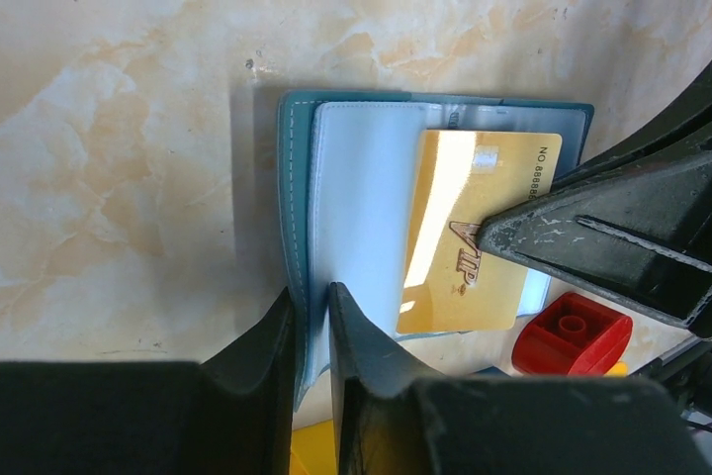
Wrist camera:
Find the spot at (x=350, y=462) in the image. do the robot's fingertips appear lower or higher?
higher
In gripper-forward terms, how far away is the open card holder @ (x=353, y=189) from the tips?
2.0 cm
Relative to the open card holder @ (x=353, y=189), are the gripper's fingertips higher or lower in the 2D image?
lower
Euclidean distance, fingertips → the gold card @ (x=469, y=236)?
6.7 cm
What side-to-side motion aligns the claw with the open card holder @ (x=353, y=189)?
1.3 cm to the right
